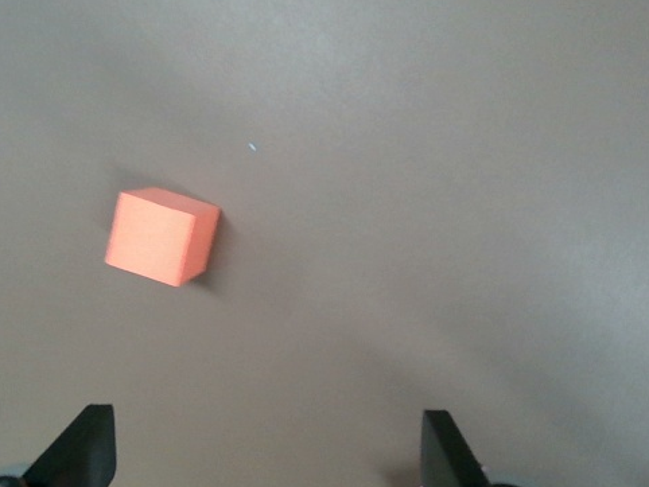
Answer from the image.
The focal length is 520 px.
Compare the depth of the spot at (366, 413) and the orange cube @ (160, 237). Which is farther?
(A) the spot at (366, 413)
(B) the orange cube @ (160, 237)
A
